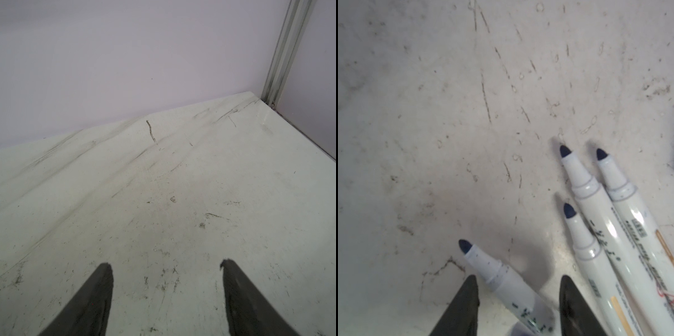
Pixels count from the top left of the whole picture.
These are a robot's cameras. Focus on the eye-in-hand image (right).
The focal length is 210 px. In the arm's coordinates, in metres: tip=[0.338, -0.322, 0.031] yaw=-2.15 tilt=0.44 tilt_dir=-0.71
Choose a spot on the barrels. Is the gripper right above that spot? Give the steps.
Barrels: at (658, 254)
Spot straight below the gripper: (518, 284)
Offset right in the image ≈ 0.065 m
Offset up in the image ≈ 0.014 m
Image right, in the arm's axes = (cos(yaw), sin(yaw)) = (cos(-2.15), sin(-2.15)) = (-0.547, -0.837)
Image up, in the arm's axes = (-sin(yaw), cos(yaw)) = (0.837, -0.547)
Move = offset right × image right + offset up × image up = 0.065 × (-0.547, -0.837) + 0.014 × (0.837, -0.547) = (-0.024, -0.062) m
Target = tip + move = (0.338, -0.322) + (-0.024, -0.062) = (0.314, -0.384) m
Distance to move = √((-0.024)² + (-0.062)²) = 0.066 m
Lined up (within 0.02 m)? 0.066 ≥ 0.02, so no
